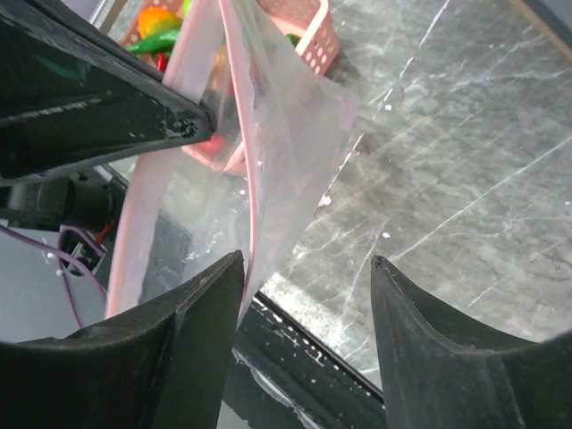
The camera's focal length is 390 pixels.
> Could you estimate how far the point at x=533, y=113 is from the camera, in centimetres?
approximately 35.9 centimetres
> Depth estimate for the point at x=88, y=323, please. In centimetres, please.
approximately 55.2 centimetres
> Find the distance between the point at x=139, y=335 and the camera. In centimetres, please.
approximately 7.1 centimetres
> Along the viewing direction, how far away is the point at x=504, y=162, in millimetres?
approximately 364 millimetres
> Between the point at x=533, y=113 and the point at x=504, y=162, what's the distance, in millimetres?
approximately 56 millimetres
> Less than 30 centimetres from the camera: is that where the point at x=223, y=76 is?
yes
